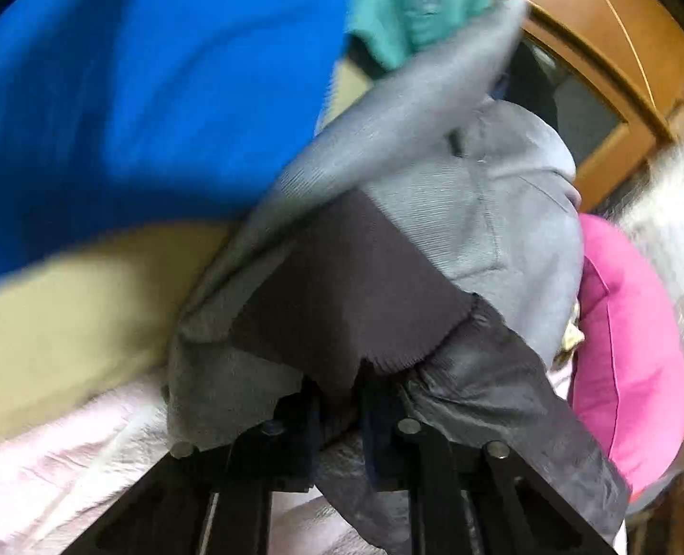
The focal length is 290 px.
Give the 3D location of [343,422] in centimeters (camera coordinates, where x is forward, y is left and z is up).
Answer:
(10.4, -0.1, -5.6)

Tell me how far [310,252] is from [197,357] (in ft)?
0.21

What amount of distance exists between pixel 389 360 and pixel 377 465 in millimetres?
52

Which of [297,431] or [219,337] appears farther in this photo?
[219,337]

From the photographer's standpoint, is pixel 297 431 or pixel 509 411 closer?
pixel 297 431

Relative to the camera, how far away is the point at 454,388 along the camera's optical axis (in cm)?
11.3

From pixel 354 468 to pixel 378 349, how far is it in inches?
1.97

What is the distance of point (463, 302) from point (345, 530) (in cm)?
12.7

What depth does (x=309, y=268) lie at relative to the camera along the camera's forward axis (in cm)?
11.3

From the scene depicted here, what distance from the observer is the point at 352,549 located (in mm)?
98

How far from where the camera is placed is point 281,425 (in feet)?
0.24

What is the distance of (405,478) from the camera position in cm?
6.0

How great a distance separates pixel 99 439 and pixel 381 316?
0.503 ft

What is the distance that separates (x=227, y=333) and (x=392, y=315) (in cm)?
6.7

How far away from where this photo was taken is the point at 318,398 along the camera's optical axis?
9.5 centimetres

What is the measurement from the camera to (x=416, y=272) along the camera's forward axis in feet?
0.41

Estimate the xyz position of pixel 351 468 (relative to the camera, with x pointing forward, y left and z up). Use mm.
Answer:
(99, -4, -75)

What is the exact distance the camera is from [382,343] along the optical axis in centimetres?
11.2

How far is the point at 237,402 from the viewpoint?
0.347ft

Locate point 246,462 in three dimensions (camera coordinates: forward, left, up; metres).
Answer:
(0.059, 0.023, -0.045)
